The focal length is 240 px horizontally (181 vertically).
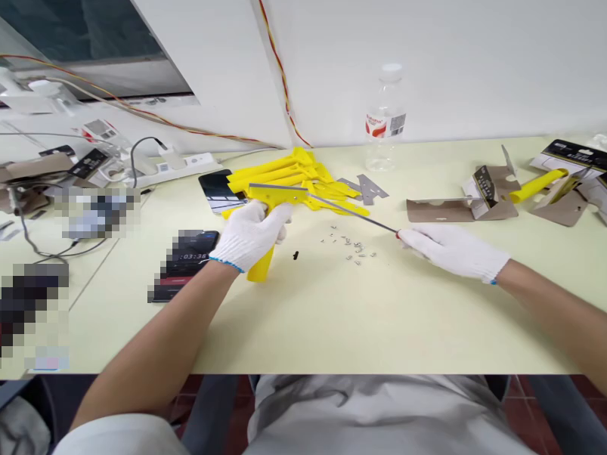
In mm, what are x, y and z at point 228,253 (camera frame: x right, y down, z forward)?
(-89, 42, 303)

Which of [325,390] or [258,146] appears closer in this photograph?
[325,390]

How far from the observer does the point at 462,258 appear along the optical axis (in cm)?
26.7

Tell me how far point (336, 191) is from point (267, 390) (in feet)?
1.695

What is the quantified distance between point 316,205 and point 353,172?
0.148 m

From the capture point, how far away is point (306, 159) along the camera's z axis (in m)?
0.538

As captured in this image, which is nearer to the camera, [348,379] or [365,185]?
[348,379]

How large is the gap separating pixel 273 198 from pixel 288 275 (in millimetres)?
160

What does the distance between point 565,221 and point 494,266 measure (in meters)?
0.274

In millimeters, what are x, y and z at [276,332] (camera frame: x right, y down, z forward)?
(-36, 189, 326)

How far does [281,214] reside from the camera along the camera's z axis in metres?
0.332

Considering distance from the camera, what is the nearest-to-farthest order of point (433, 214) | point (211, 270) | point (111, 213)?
point (211, 270) → point (433, 214) → point (111, 213)

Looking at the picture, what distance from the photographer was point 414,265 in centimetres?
35.3

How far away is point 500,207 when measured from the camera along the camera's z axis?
0.379m

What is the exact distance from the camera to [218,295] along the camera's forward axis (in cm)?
30.6

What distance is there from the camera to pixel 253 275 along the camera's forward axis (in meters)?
0.371

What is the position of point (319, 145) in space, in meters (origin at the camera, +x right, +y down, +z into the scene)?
(0.042, -0.266, 0.599)

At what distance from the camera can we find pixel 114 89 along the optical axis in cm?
63.8

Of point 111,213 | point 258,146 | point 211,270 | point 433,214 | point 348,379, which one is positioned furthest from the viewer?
point 258,146

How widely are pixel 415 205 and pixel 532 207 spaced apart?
0.206 meters

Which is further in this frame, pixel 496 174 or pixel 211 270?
pixel 496 174

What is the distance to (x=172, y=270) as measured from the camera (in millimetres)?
424

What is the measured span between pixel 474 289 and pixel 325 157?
1.617 ft
